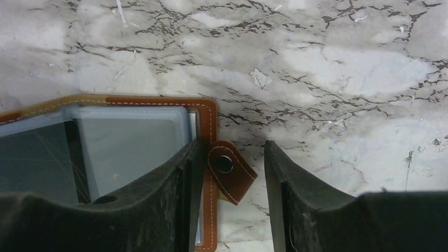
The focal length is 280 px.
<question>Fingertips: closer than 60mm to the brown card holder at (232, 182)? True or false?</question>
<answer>True.</answer>
